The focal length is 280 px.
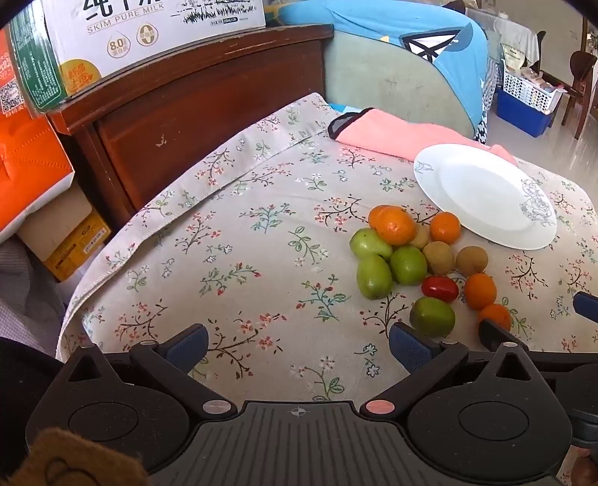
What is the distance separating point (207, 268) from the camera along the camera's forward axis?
0.815ft

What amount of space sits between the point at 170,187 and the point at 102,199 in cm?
17.1

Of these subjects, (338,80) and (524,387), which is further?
(338,80)

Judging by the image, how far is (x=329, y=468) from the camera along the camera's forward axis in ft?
0.138

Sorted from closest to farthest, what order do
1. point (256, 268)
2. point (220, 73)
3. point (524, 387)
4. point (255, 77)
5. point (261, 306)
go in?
point (524, 387) < point (261, 306) < point (256, 268) < point (220, 73) < point (255, 77)

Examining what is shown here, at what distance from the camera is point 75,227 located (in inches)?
12.48

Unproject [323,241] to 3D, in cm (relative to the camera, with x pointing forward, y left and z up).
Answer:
(25.6, -2.2, 1.6)

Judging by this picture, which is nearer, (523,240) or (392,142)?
(523,240)

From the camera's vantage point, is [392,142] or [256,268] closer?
[256,268]

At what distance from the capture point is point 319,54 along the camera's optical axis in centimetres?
43.5

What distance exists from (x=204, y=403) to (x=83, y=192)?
0.409 metres

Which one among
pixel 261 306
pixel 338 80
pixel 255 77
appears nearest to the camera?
pixel 261 306

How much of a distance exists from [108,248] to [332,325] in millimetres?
243

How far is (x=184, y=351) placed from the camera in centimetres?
11.3

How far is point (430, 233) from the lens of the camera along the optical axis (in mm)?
241

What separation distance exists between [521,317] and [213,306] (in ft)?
0.876

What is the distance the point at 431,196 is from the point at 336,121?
24.8 cm

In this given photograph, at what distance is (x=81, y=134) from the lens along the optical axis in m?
0.235

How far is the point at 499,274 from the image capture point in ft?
0.695

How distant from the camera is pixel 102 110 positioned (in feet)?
0.628

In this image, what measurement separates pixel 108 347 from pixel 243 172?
26.2 cm

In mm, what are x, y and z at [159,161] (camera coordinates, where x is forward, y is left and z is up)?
(291, 169, 116)

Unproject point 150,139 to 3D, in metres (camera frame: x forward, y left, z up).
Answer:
(0.267, 0.171, 0.137)
